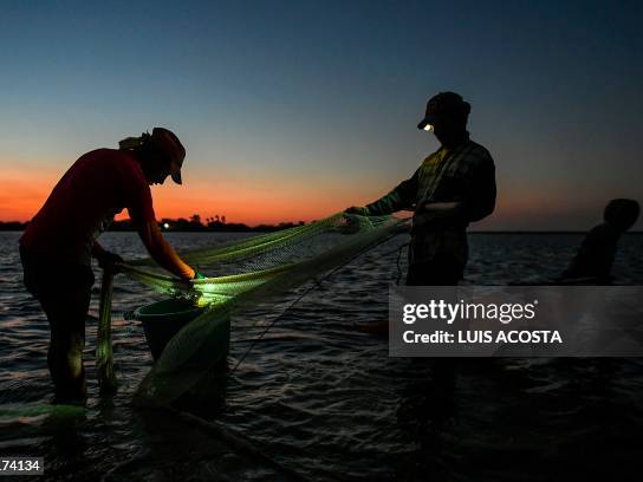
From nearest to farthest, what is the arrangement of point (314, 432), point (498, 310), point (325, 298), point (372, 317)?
1. point (314, 432)
2. point (498, 310)
3. point (372, 317)
4. point (325, 298)

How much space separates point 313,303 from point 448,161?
672cm

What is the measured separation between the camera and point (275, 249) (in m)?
4.67

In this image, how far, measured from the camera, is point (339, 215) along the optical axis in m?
5.15

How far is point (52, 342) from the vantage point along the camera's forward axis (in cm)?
335

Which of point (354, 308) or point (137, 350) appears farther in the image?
point (354, 308)

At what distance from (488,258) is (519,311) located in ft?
111

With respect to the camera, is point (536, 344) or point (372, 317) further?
point (372, 317)

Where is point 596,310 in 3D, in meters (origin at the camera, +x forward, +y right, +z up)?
(6.56, 4.32, -1.09)

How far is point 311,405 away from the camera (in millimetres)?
4199

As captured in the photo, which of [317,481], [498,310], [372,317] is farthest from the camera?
[372,317]

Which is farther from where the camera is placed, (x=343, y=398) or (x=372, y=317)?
(x=372, y=317)

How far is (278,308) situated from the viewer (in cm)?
360

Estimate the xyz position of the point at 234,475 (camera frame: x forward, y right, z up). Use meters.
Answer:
(2.94, -0.61, -1.64)

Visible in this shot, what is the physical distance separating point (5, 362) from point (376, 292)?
9.32m

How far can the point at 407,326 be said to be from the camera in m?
6.22

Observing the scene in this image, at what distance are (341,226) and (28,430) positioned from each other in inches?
143

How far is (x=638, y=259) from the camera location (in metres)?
39.3

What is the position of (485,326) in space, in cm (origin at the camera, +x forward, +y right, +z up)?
(705, 276, -145)

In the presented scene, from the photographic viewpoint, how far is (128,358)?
223 inches

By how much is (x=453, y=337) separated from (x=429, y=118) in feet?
9.43

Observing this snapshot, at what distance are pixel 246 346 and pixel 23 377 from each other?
264 cm

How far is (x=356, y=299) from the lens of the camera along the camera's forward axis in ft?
37.0
